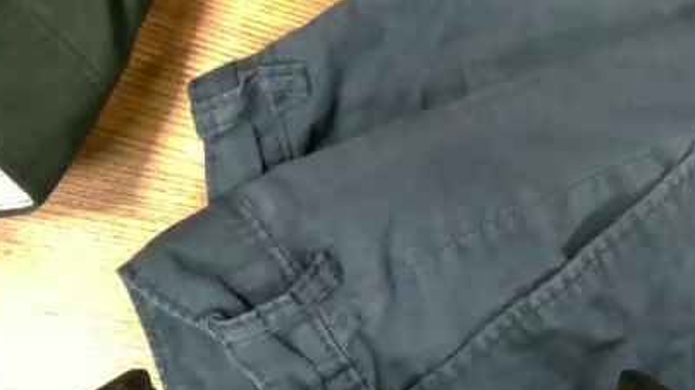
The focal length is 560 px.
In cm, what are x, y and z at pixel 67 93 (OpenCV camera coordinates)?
(-8.1, -2.9, 16.8)

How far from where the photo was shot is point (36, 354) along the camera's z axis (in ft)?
0.685

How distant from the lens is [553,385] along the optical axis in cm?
20.4

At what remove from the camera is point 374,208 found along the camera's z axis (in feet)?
0.644

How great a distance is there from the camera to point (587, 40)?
21.2 centimetres

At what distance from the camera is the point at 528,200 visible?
203 mm

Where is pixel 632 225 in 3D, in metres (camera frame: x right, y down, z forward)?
(0.110, 0.012, 0.207)

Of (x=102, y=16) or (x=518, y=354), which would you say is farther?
(x=518, y=354)

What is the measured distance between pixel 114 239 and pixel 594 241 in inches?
7.02

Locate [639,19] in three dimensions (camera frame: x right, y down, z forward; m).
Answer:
(0.116, -0.070, 0.213)

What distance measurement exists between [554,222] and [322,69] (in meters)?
0.103

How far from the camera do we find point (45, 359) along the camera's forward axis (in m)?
0.209

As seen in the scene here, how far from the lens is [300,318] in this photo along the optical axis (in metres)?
0.189

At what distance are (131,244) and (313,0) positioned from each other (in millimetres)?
111

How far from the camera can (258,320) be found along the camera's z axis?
0.597ft

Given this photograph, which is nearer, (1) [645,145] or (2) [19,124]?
(2) [19,124]

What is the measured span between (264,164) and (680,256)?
0.165 metres

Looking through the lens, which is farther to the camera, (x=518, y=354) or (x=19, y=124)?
(x=518, y=354)

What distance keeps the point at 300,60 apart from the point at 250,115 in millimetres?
26

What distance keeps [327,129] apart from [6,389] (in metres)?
0.149

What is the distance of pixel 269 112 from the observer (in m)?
0.194
